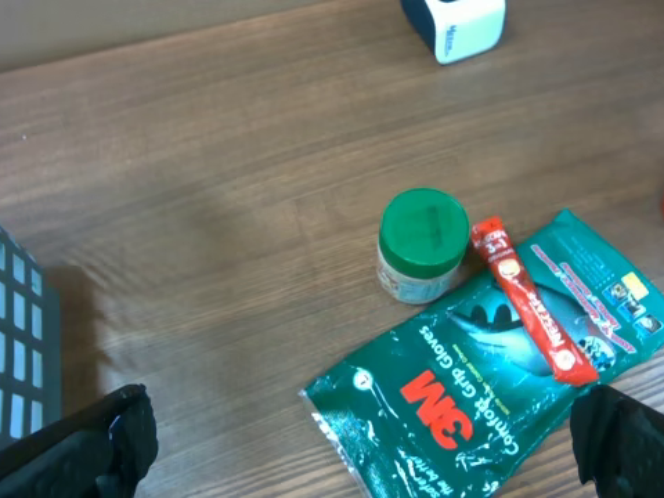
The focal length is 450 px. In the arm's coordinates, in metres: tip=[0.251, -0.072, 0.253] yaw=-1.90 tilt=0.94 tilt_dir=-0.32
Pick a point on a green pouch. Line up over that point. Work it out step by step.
Green pouch: pixel (439, 406)
Spot straight below the gripper: (371, 461)
Error right in the picture ≈ 0.051 m
Error up in the picture ≈ 0.037 m
Picture right, in the arm's axes = (cos(yaw), sin(yaw)) = (cos(-1.90), sin(-1.90)) = (-0.323, -0.946)
Picture up, in the arm's axes = (-sin(yaw), cos(yaw)) = (0.946, -0.323)
Move = error right * picture right + error up * picture up = 0.051 * (-0.323, -0.946) + 0.037 * (0.946, -0.323) = (0.019, -0.060) m
New position = tip + move = (0.251, -0.072) + (0.019, -0.060) = (0.270, -0.132) m
Distance to move = sqrt(0.019^2 + (-0.060)^2) = 0.063 m
Lined up before the move (within 0.02 m)? 0.063 >= 0.02, so no
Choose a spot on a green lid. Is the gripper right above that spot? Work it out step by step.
Green lid: pixel (422, 234)
Spot straight below the gripper: (371, 461)
Error right in the picture ≈ 0.036 m
Error up in the picture ≈ 0.145 m
Picture right, in the arm's axes = (cos(yaw), sin(yaw)) = (cos(-1.90), sin(-1.90)) = (-0.323, -0.946)
Picture up, in the arm's axes = (-sin(yaw), cos(yaw)) = (0.946, -0.323)
Move = error right * picture right + error up * picture up = 0.036 * (-0.323, -0.946) + 0.145 * (0.946, -0.323) = (0.126, -0.081) m
New position = tip + move = (0.251, -0.072) + (0.126, -0.081) = (0.377, -0.153) m
Distance to move = sqrt(0.126^2 + (-0.081)^2) = 0.150 m
Lined up (within 0.02 m)? 0.150 >= 0.02, so no
